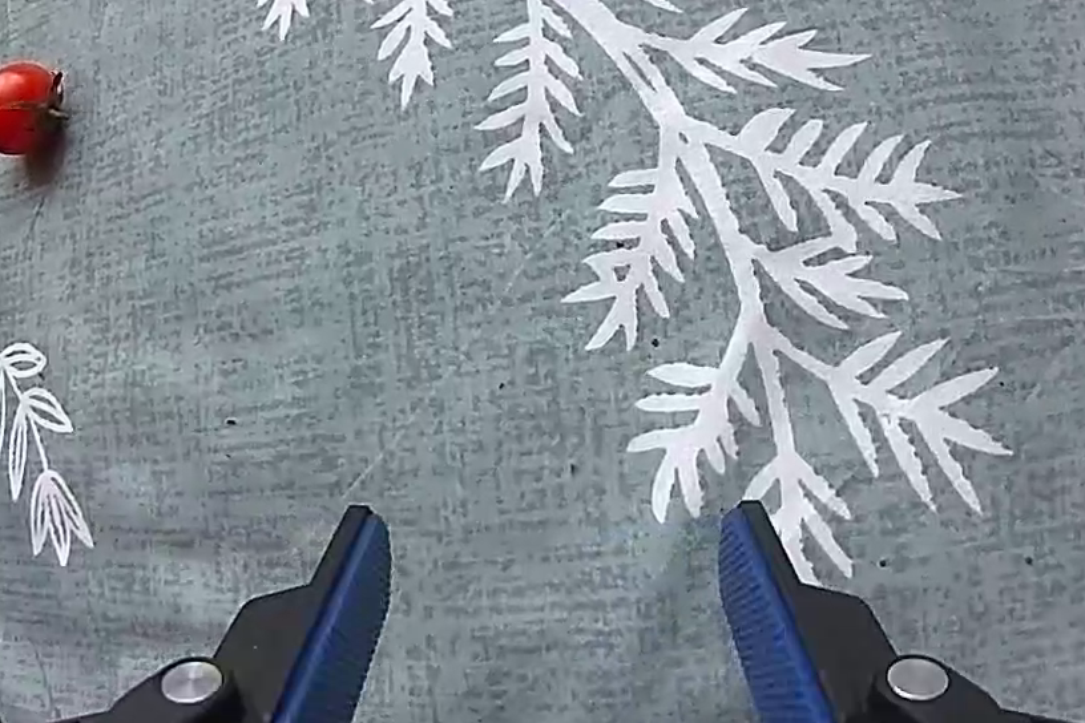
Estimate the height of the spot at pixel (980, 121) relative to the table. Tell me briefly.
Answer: Measured up from the table, the spot at pixel (980, 121) is at 0.0 cm.
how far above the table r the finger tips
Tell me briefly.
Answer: The fingertips are 1.8 cm off the table.
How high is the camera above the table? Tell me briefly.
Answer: The camera is 14.6 cm above the table.
